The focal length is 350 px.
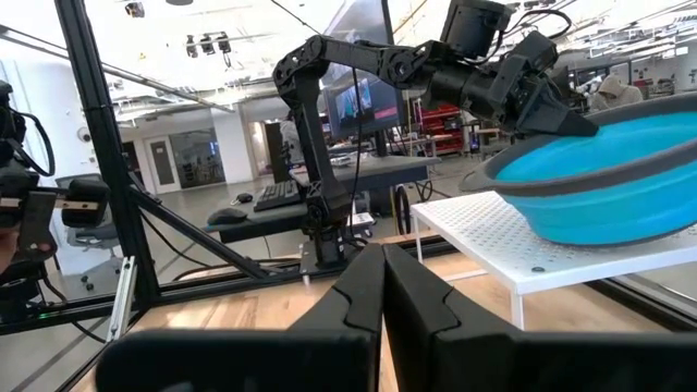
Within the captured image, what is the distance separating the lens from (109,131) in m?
0.620

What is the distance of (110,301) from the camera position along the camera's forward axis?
0.697 metres

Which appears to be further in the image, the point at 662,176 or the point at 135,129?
the point at 135,129

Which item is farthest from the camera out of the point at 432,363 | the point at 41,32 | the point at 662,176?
the point at 41,32

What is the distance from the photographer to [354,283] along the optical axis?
77 millimetres

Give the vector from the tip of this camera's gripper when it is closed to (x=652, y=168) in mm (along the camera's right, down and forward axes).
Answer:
(197, -39, 131)

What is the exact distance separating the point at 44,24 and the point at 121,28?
2.482ft

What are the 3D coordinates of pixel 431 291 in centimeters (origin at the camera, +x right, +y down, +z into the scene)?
(1.7, 1.9, 7.3)

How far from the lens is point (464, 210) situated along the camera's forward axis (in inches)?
19.59

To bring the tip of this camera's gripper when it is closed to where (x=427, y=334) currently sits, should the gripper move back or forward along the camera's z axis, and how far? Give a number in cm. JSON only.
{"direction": "back", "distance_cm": 4.7}

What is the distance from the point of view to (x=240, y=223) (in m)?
1.027

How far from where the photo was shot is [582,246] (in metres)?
0.313

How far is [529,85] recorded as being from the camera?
1.247ft

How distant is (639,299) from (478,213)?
0.215 metres

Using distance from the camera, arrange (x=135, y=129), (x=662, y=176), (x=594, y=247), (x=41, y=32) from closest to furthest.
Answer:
(x=662, y=176)
(x=594, y=247)
(x=41, y=32)
(x=135, y=129)

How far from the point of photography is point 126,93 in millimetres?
4170

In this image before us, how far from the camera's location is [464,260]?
67.4cm

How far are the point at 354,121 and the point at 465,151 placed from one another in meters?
4.008

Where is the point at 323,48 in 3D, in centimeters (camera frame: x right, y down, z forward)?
(-4.2, -25.2, 59.8)

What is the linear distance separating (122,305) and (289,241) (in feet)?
1.525

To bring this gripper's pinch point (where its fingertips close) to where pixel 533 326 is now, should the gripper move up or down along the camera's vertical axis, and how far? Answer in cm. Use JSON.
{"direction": "down", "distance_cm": 14.1}

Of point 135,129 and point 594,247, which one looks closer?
point 594,247

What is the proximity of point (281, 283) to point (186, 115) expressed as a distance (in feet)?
13.993

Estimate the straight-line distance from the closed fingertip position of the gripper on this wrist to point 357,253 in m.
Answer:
0.620

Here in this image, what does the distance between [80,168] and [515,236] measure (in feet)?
13.386

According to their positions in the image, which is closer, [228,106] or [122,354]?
[122,354]

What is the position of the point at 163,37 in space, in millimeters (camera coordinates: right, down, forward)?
(-2198, -1904, 4182)
